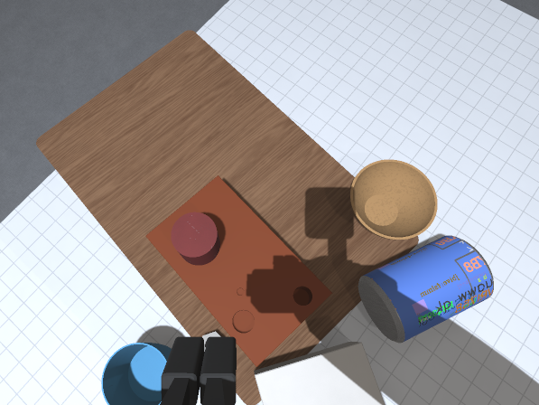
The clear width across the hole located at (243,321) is 23 millimeters.
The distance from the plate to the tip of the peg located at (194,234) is 45 millimeters.
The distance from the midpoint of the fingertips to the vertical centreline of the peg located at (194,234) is 108 millimeters.
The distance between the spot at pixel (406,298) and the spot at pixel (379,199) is 145 millimeters.
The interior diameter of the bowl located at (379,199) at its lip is 89 millimeters.
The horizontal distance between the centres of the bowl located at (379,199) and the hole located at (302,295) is 149 millimeters.
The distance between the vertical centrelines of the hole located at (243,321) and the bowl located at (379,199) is 213 millimeters.
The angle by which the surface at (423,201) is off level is 63 degrees.
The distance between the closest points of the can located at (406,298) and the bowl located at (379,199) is 13 millimeters.
